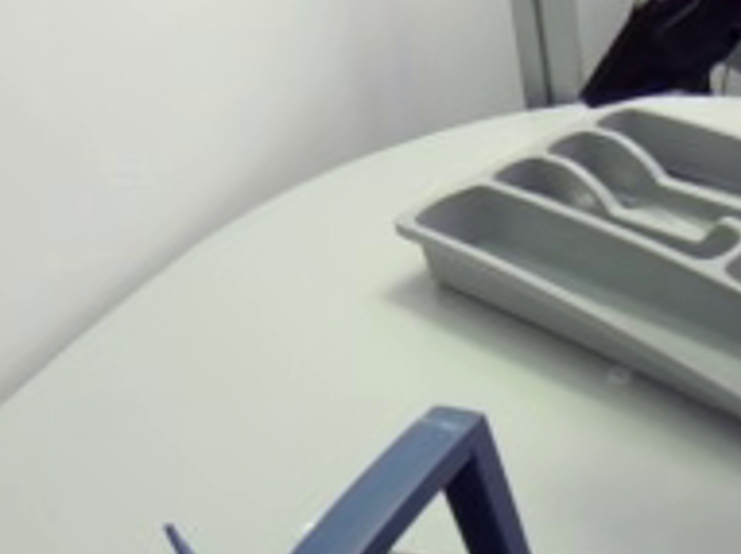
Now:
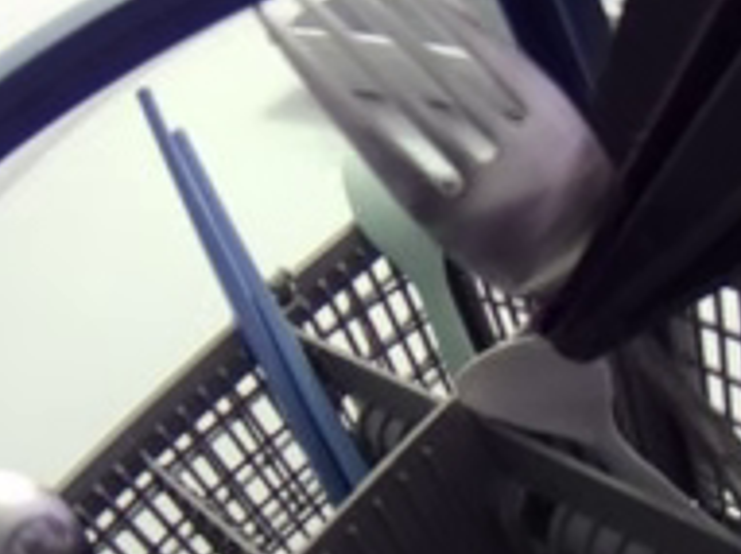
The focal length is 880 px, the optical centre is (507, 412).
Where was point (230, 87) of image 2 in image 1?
[347, 251]
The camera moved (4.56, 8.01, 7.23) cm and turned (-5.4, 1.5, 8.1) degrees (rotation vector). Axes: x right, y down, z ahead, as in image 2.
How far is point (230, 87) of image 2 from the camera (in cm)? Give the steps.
In image 1: (347, 251)
Lens distortion: too large to triangulate
Estimated depth ≈ 67.4 cm
